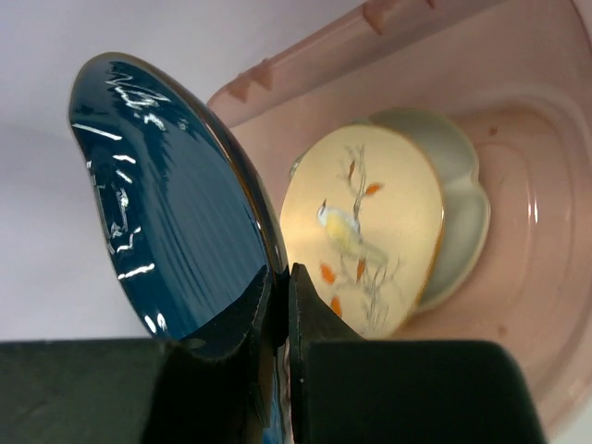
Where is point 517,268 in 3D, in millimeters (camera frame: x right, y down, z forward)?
(189, 38, 312)

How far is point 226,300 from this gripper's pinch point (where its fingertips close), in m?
0.048

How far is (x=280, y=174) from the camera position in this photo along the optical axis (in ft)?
1.812

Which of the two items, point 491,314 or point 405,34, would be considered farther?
point 405,34

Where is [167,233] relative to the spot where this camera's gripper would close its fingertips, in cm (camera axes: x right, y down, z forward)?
(-6.5, -1.4, 4.8)

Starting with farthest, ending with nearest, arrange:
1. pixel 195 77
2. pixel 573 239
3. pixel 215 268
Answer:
pixel 195 77, pixel 573 239, pixel 215 268

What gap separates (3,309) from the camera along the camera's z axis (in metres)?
0.654

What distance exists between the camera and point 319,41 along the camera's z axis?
12.41 inches

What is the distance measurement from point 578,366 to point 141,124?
344 mm

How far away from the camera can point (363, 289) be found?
33.7cm

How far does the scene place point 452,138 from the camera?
33.0 cm

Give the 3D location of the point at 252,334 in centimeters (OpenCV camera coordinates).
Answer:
(-1.0, 2.4, 8.0)

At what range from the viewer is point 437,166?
33.5cm

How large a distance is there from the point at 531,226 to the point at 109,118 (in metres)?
0.325

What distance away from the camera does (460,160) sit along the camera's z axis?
32.3 centimetres

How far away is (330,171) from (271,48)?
0.653 ft

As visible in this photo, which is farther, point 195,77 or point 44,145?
point 44,145

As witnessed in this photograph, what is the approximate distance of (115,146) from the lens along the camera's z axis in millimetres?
197

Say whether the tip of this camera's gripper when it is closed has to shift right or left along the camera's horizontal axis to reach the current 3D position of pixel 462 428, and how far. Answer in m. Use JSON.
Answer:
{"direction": "right", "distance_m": 0.019}

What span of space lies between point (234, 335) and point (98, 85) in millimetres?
158

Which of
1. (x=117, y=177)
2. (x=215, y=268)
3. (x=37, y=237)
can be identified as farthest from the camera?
(x=37, y=237)

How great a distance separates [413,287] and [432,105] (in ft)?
0.698

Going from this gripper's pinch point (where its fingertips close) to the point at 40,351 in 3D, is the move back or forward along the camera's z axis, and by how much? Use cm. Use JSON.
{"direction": "back", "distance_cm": 11.6}

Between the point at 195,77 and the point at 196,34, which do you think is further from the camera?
the point at 195,77

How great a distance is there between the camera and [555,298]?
0.290m

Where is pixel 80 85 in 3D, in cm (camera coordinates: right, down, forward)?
(-11.0, -7.0, 18.2)

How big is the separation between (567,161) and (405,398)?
34.6 cm
